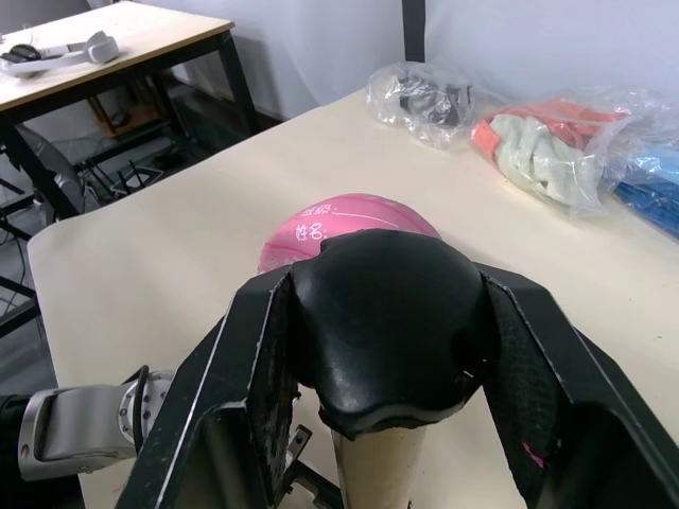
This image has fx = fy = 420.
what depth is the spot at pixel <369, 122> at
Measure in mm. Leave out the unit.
791
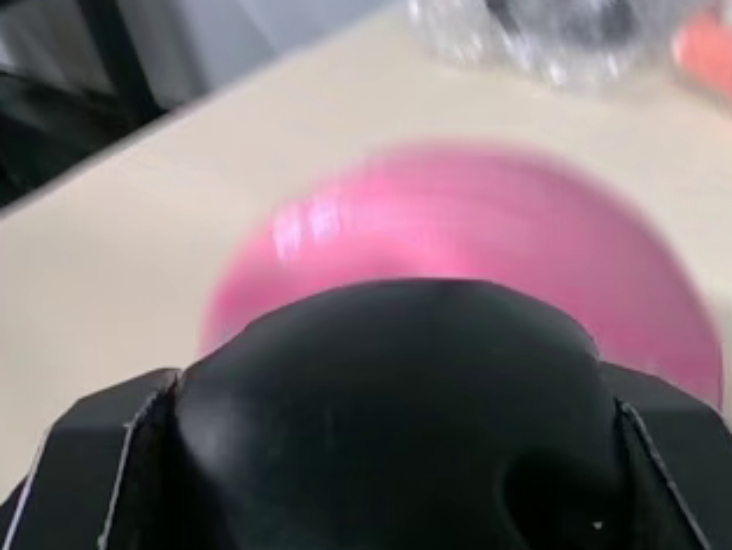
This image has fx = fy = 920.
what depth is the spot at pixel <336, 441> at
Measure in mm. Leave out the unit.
72
